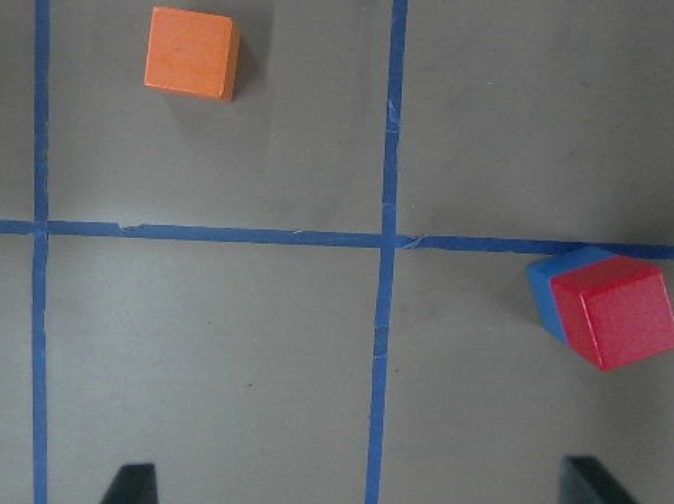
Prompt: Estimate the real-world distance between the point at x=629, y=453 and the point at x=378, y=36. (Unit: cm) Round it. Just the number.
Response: 35

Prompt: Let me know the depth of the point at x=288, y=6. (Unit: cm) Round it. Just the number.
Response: 44

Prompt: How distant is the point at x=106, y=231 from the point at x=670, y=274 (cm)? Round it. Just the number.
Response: 40

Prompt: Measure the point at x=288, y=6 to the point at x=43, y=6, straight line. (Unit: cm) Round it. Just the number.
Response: 17

